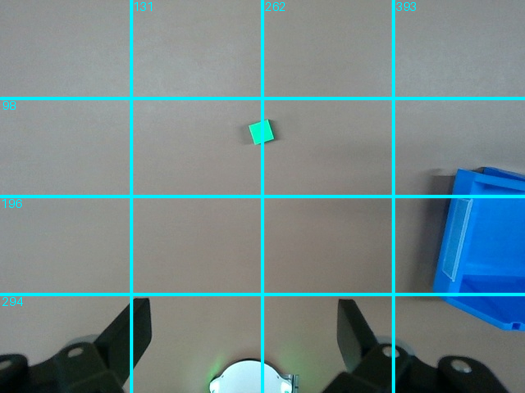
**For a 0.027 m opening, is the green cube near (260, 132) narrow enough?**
Nope

